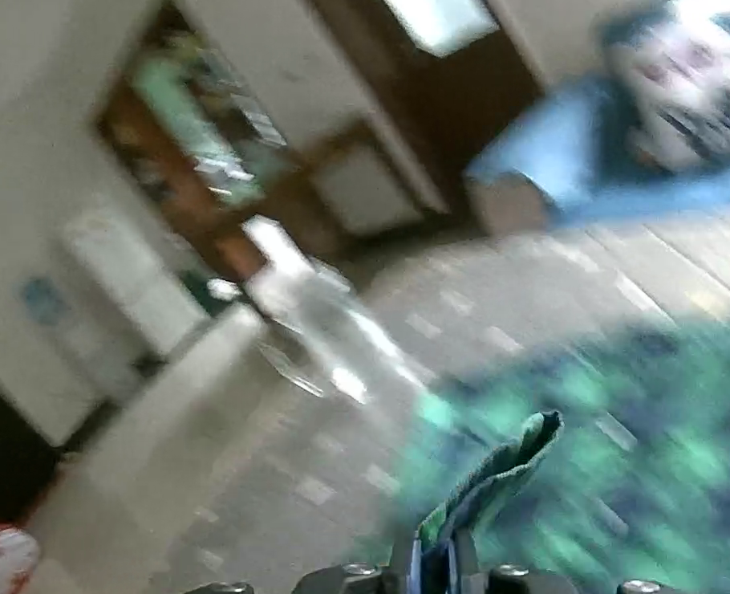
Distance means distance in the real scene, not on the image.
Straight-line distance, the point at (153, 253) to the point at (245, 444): 2.84 m.
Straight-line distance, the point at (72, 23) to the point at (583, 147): 4.01 m.
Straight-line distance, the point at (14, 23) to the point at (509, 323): 4.55 m.
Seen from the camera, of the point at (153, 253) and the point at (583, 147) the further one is the point at (153, 253).
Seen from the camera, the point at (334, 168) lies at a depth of 3.31 m.
